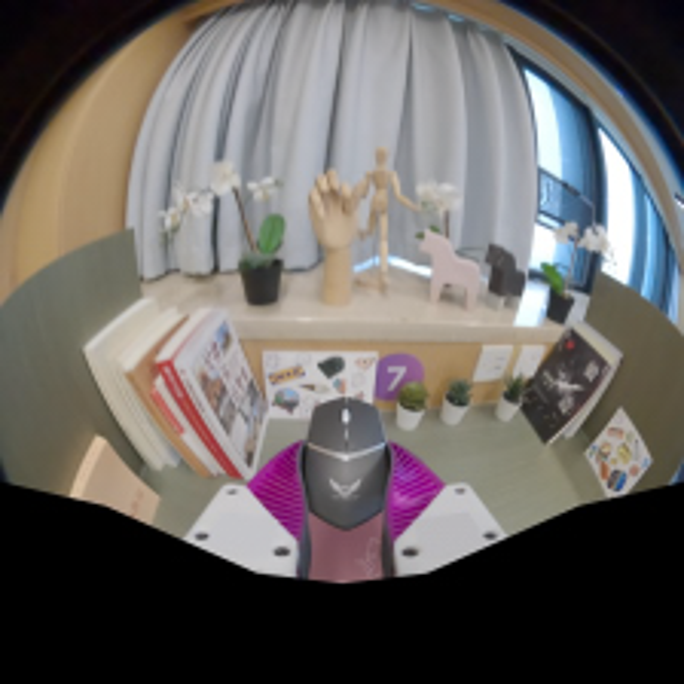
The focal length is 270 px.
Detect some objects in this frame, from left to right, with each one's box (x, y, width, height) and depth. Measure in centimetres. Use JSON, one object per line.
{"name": "book", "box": [119, 311, 92, 165], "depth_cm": 28.0}
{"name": "book", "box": [156, 308, 110, 171], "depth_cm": 33.3}
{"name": "white orchid plant", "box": [159, 162, 125, 107], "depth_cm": 33.0}
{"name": "sticker sheet", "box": [263, 351, 116, 67], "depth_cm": 50.5}
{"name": "wooden hand model", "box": [308, 171, 52, 134], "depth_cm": 42.1}
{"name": "wooden mannequin figure", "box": [354, 147, 64, 143], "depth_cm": 49.0}
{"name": "purple round sign", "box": [376, 354, 48, 46], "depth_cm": 52.1}
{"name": "small potted plant", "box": [397, 382, 31, 49], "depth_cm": 49.4}
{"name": "white orchid plant", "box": [415, 180, 46, 58], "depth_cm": 50.0}
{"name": "pink horse figurine", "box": [421, 229, 58, 79], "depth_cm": 51.6}
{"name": "small potted plant", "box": [440, 379, 33, 45], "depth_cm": 51.2}
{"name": "small potted plant", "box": [495, 376, 33, 45], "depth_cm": 50.8}

